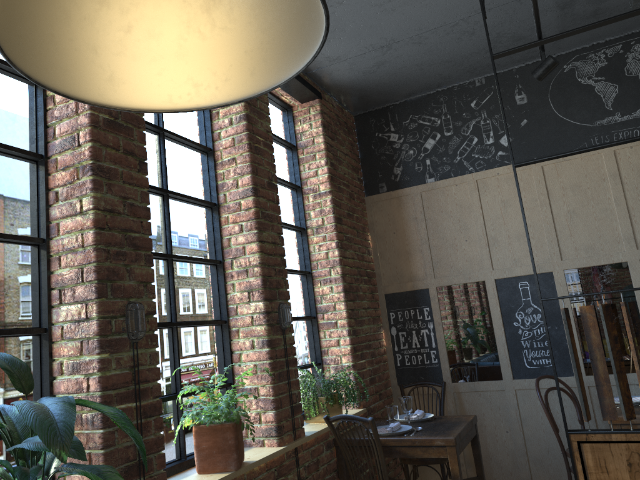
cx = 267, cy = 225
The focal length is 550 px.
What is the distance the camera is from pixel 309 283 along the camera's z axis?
4.22 meters

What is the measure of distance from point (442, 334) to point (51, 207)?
3377 millimetres

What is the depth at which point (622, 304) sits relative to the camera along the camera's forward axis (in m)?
2.42

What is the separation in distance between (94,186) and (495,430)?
3.63 meters

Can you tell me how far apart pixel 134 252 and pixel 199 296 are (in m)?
0.87

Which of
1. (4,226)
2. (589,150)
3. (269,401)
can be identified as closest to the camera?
(4,226)

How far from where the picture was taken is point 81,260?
204 cm

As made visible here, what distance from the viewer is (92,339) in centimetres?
197

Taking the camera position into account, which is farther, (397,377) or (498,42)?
(397,377)

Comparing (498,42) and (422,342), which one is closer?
(498,42)

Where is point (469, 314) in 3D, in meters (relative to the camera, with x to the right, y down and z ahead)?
(1.61, 0.71, 4.39)

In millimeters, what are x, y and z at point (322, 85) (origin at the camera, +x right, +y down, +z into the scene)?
(442, -1133, 4442)

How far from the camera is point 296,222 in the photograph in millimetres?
4275

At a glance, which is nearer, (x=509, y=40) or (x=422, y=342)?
(x=509, y=40)

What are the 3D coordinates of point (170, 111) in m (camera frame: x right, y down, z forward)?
(-0.20, -0.24, 1.15)

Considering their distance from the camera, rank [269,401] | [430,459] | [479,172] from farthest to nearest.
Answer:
[479,172] → [430,459] → [269,401]

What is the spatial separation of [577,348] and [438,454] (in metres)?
1.60

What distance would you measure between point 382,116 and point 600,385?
3089 mm

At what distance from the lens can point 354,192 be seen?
4.73 meters

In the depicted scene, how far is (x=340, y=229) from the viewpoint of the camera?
4263mm

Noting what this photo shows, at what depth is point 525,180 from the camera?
4319 millimetres

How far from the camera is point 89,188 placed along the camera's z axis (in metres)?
2.06

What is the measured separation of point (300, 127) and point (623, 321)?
2746 millimetres
